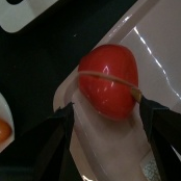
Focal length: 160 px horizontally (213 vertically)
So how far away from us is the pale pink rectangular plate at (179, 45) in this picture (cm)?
About 17.1cm.
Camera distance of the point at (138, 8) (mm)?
About 174mm.
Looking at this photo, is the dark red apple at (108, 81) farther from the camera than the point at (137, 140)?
No.
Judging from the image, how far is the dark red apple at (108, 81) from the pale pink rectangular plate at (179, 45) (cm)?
About 9.3cm.
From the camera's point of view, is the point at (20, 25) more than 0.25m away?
No.
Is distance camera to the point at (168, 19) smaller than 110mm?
No.
